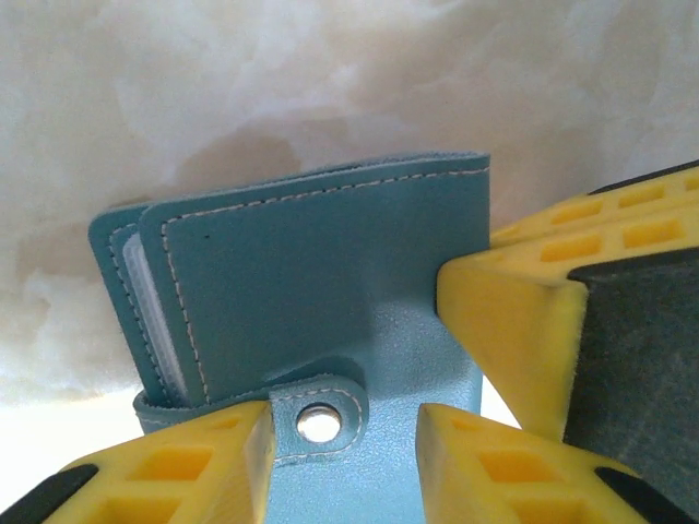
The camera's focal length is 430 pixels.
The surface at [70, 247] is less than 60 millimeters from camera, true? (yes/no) No
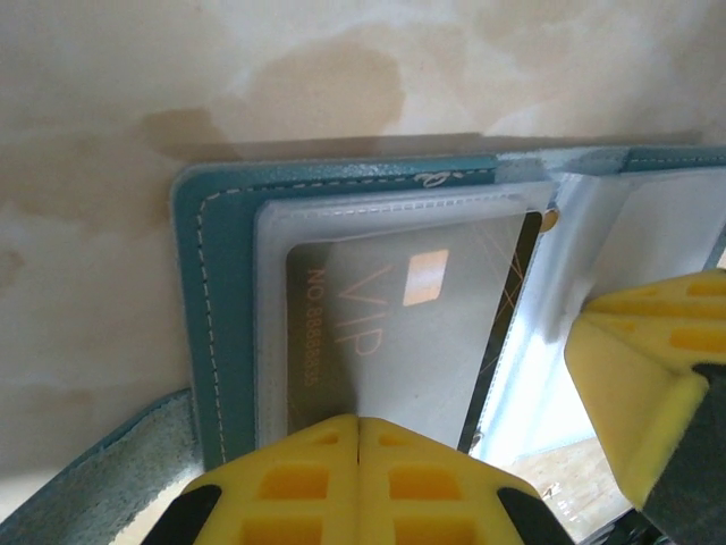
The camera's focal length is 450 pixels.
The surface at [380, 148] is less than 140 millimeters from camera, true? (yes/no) Yes
